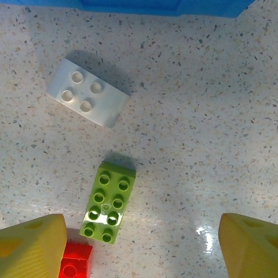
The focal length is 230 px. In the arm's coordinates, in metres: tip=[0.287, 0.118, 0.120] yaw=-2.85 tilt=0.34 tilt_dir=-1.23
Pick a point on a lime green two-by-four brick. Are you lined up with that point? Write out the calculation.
Lime green two-by-four brick: at (107, 201)
Spot straight below the gripper: (143, 166)
Error right in the picture: about -0.029 m
Error up in the picture: about -0.025 m
Picture right, in the arm's axes = (cos(yaw), sin(yaw)) = (cos(-2.85), sin(-2.85)) = (-0.958, -0.287)
Picture up, in the arm's axes = (-sin(yaw), cos(yaw)) = (0.287, -0.958)
Move = error right * picture right + error up * picture up = -0.029 * (-0.958, -0.287) + (-0.025) * (0.287, -0.958) = (0.021, 0.032) m
Target = tip + move = (0.287, 0.118) + (0.021, 0.032) = (0.308, 0.150) m
Length of the move = sqrt(0.021^2 + 0.032^2) = 0.038 m
Lined up (within 0.02 m)? 0.038 >= 0.02, so no
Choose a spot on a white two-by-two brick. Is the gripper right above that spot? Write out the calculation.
White two-by-two brick: at (89, 100)
Spot straight below the gripper: (143, 166)
Error right in the picture: about -0.040 m
Error up in the picture: about 0.057 m
Picture right, in the arm's axes = (cos(yaw), sin(yaw)) = (cos(-2.85), sin(-2.85)) = (-0.958, -0.287)
Picture up, in the arm's axes = (-sin(yaw), cos(yaw)) = (0.287, -0.958)
Move = error right * picture right + error up * picture up = -0.040 * (-0.958, -0.287) + 0.057 * (0.287, -0.958) = (0.055, -0.043) m
Target = tip + move = (0.287, 0.118) + (0.055, -0.043) = (0.342, 0.075) m
Length of the move = sqrt(0.055^2 + (-0.043)^2) = 0.070 m
Lined up (within 0.02 m)? 0.070 >= 0.02, so no
